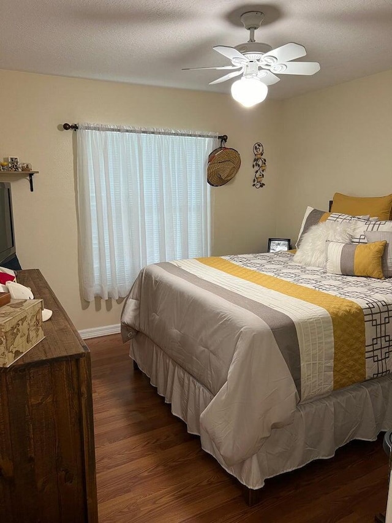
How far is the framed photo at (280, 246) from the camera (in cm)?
460.5
